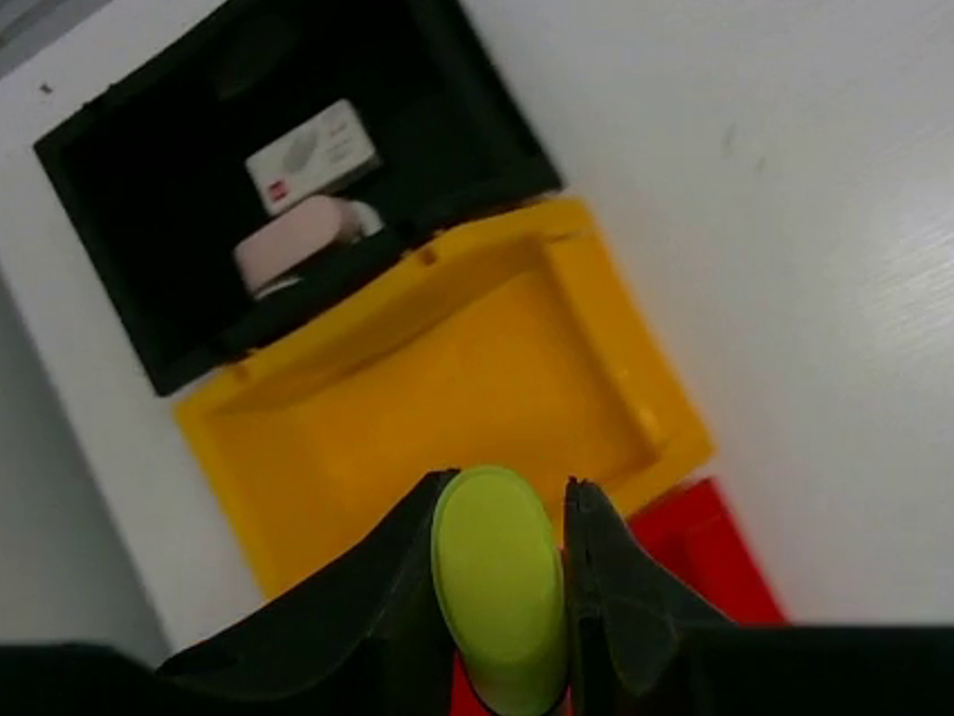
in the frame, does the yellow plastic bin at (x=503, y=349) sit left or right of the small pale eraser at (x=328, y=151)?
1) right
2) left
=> 1)
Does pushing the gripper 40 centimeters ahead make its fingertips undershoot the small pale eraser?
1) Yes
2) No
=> 2)
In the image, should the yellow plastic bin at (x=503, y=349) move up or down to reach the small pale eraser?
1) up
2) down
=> 1)
